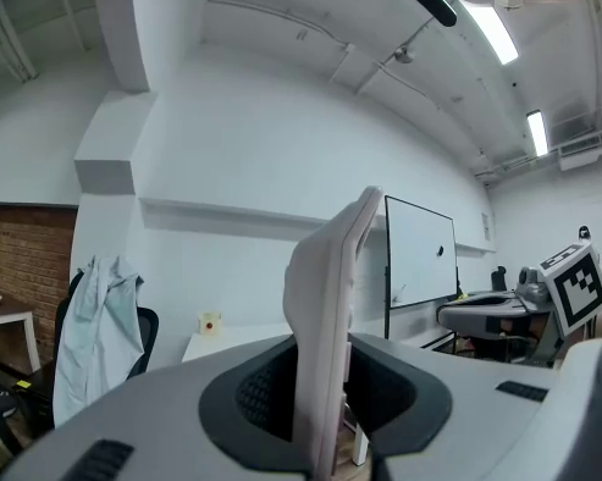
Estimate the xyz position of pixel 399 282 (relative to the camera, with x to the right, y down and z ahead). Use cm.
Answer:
(75.7, 33.0, 128.1)

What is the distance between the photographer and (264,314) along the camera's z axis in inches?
47.98

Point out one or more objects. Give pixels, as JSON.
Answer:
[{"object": "calculator", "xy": [326, 318]}]

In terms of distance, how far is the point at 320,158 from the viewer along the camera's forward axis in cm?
140.2

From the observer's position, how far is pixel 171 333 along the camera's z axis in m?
0.994

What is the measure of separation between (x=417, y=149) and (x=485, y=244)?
2.362 m

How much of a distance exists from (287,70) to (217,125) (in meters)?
1.042

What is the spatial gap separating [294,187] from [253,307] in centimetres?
87.6

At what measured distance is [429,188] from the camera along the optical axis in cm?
194.6

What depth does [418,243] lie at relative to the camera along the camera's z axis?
1.445 m

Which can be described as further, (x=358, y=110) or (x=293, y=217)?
(x=358, y=110)

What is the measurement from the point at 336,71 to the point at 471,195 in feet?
10.298

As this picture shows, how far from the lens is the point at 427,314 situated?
1787 millimetres

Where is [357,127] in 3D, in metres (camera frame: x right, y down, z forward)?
(0.551, -1.151, 1.634)

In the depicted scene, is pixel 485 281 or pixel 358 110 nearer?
pixel 358 110

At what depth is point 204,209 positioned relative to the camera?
3.825 ft

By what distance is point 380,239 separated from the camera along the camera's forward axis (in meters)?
1.684

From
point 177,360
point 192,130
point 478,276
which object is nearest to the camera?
point 177,360
